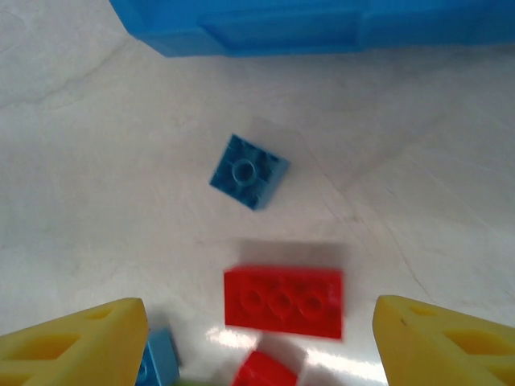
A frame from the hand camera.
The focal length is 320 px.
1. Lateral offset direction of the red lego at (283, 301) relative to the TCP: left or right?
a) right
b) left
a)
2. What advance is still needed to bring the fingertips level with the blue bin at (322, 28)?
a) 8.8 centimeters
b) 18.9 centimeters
a)
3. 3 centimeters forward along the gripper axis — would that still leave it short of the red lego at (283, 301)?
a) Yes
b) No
a)
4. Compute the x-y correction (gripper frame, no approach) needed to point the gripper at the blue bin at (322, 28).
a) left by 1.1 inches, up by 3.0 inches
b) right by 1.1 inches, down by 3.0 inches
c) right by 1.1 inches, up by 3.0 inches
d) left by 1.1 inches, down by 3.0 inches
c)
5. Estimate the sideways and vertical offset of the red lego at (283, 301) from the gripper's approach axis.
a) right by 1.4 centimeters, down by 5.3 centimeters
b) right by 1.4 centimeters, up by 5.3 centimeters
a)
